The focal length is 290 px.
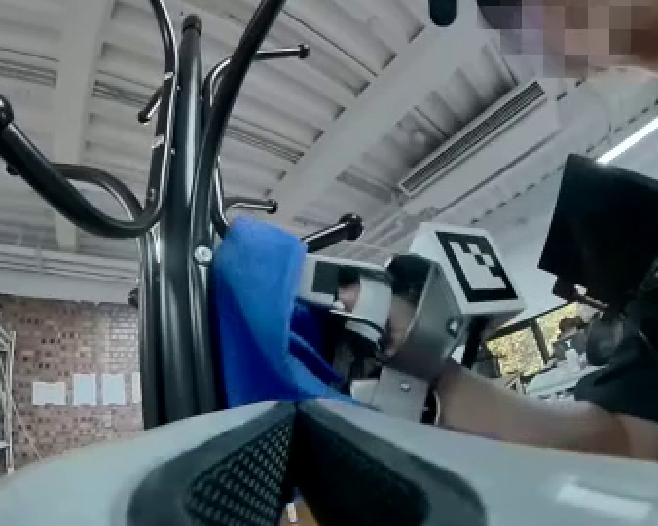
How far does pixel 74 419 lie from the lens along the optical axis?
1909mm

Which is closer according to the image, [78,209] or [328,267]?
[78,209]

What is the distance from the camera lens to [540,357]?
399.3 centimetres

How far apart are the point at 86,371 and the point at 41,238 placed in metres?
1.494

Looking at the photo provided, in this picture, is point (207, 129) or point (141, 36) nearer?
point (207, 129)

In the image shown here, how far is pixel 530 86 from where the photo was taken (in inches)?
73.40

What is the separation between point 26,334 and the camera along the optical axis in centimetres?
188.9

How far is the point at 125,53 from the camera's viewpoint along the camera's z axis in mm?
1239

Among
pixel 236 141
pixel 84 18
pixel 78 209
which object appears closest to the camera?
pixel 78 209

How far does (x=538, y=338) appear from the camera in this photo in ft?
13.196

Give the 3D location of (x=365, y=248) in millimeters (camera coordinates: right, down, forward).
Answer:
(467, -189, 3793)

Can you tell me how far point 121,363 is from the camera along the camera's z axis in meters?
2.431

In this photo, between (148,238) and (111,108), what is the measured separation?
2105mm

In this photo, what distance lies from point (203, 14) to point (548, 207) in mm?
4421

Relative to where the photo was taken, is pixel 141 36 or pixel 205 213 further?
pixel 141 36

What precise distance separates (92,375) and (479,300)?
10.711 feet

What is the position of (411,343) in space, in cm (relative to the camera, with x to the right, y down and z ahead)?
(4.8, 4.7, 16.6)

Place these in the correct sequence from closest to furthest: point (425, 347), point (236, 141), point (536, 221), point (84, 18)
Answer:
1. point (425, 347)
2. point (84, 18)
3. point (236, 141)
4. point (536, 221)

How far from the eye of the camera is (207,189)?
174 millimetres

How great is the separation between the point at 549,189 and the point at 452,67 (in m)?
3.061

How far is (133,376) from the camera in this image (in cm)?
245.5

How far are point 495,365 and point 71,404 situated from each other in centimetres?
549.7

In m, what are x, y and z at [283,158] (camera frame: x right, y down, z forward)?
(-0.382, -0.896, 2.408)
